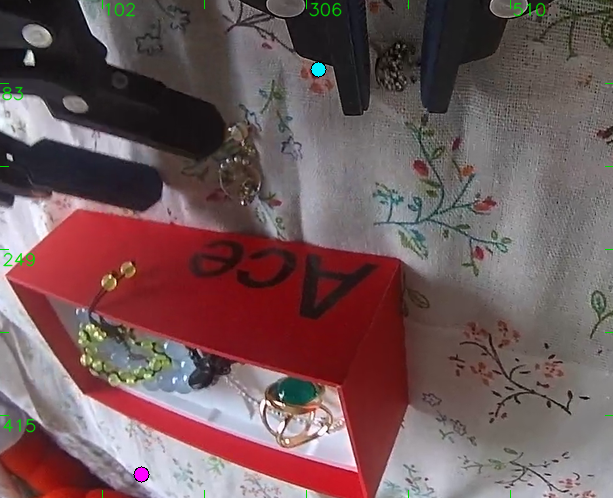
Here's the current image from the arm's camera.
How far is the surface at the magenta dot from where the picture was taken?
21.0 in
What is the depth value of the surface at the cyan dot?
5.4 in
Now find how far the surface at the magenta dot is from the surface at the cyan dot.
22.1 in
